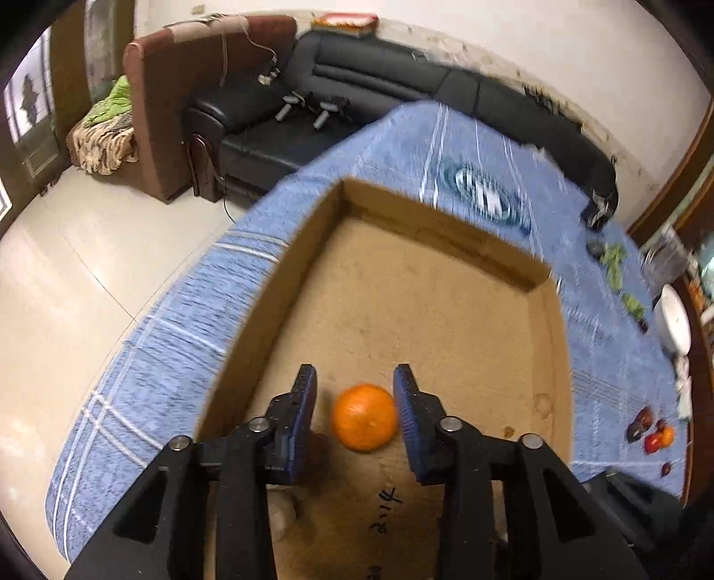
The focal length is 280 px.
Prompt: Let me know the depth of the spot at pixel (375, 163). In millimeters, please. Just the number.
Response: 270

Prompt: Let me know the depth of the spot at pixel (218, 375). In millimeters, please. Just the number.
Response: 104

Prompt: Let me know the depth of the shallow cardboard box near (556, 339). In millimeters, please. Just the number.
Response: 173

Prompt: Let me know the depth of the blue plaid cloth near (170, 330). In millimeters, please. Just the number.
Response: 137

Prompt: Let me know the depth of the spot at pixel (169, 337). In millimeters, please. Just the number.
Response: 135

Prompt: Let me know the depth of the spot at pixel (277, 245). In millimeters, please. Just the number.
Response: 185

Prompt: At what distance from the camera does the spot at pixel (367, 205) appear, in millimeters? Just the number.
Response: 206

